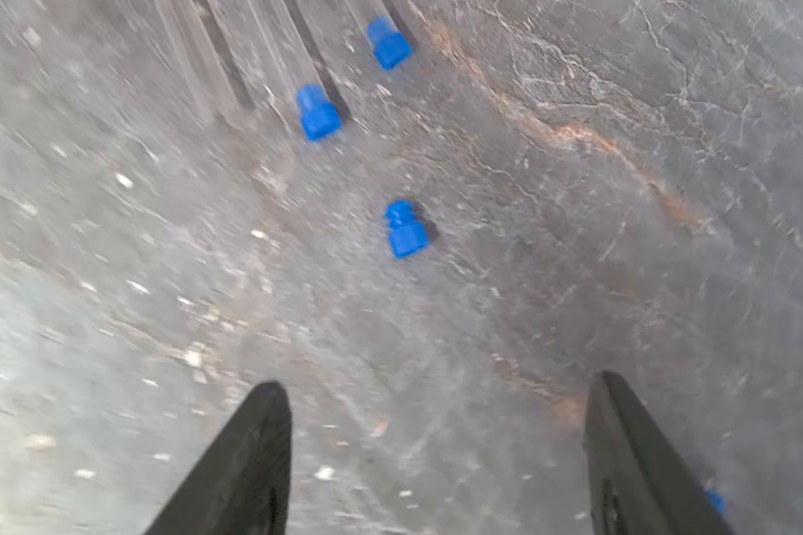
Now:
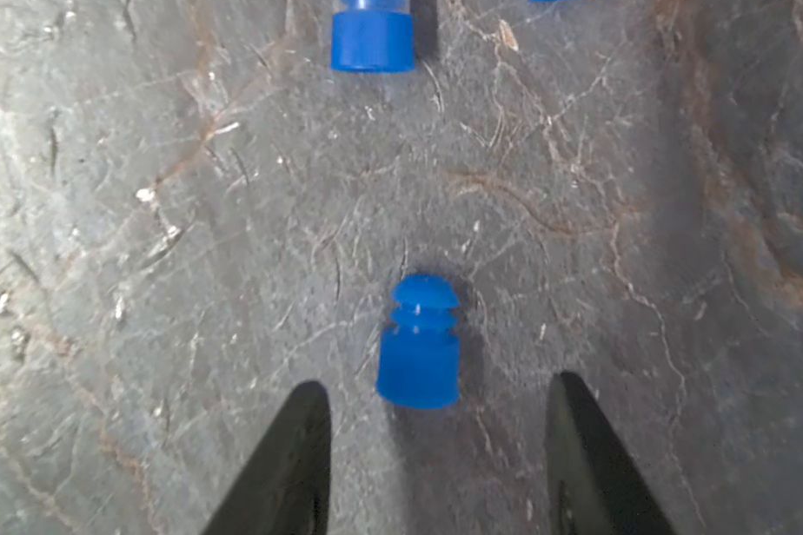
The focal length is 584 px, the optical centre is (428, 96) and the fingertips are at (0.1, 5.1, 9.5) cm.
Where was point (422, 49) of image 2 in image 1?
[347, 113]
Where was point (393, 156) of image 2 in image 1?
[358, 164]
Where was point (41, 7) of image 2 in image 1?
[180, 175]
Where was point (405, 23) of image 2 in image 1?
[331, 105]
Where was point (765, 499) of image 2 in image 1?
[601, 233]
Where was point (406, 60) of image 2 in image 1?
[340, 120]
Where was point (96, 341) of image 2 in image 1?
[263, 310]
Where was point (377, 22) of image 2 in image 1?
[318, 110]
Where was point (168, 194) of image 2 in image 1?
[267, 228]
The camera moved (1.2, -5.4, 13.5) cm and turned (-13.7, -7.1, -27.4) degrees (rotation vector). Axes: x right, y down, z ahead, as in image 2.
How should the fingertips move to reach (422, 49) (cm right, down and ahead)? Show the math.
Same point in image 1: (347, 113)
Lens distortion: small
Without the rotation = (347, 113) rotated by (13.7, 7.1, 27.4) degrees = (451, -46)
Shift in y = -46 − 49 = -95 px
Pixels from centre = -46 − 96 = -142 px
Depth = (focal length × move down − pixels from centre × move ahead) / shift = (584 × (-5.4) − (-142) × 13.5) / (-95) = (-3153.6 − (-1917)) / (-95) = -1236.6 / (-95) = 13.0 cm
Right of the camera = (x − centre x) × depth / focal length = (422 − 428) × 13.0 / 584 = -0.1 cm
Down from the camera = (y − centre y) × depth / focal length = (49 − 96) × 13.0 / 584 = -1.0 cm
From the fingertips = (right, down, depth) − fingertips = (-0.1, -1.0, 13.0) − (0.1, 5.1, 9.5) = (-0.2, -6.1, 3.5) cm
Is that point where the fingertips would close? no
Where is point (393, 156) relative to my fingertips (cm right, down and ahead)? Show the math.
Same point in image 1: (358, 164)
Lens distortion: small
Without the rotation = (358, 164) rotated by (13.7, 7.1, 27.4) degrees = (438, 6)
Shift in y = 6 − 156 = -150 px
Pixels from centre = 6 − 96 = -90 px
Depth = (focal length × move down − pixels from centre × move ahead) / shift = (584 × (-5.4) − (-90) × 13.5) / (-150) = (-3153.6 − (-1215)) / (-150) = -1938.6 / (-150) = 12.9 cm
Right of the camera = (x − centre x) × depth / focal length = (393 − 428) × 12.9 / 584 = -0.8 cm
Down from the camera = (y − centre y) × depth / focal length = (156 − 96) × 12.9 / 584 = 1.3 cm
From the fingertips = (right, down, depth) − fingertips = (-0.8, 1.3, 12.9) − (0.1, 5.1, 9.5) = (-0.9, -3.8, 3.4) cm
Is that point where the fingertips would close? no
